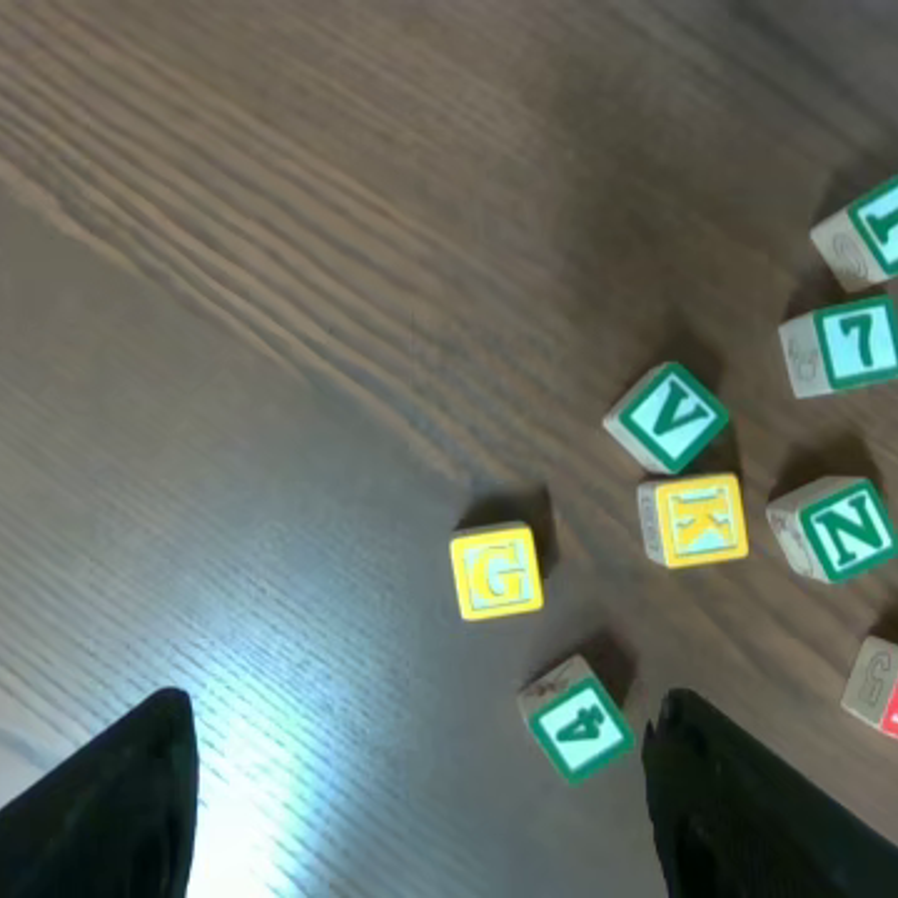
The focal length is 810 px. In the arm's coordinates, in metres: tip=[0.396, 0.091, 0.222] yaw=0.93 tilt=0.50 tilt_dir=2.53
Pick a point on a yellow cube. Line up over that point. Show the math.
Yellow cube: at (495, 550)
Where the gripper would land: (419, 557)
Error right in the image ≈ 0.027 m
Error up in the image ≈ 0.006 m
Image right, in the arm's axes = (cos(yaw), sin(yaw)) = (cos(0.93), sin(0.93)) = (0.598, 0.802)
Image up, in the arm's axes = (-sin(yaw), cos(yaw)) = (-0.802, 0.598)
Move = error right · image right + error up · image up = 0.027 · (0.598, 0.802) + 0.006 · (-0.802, 0.598) = (0.011, 0.025) m
New position = tip + move = (0.396, 0.091) + (0.011, 0.025) = (0.407, 0.116) m
Distance to move = √(0.011² + 0.025²) = 0.027 m
Lined up to begin with (within 0.02 m)? 0.027 ≥ 0.02, so no
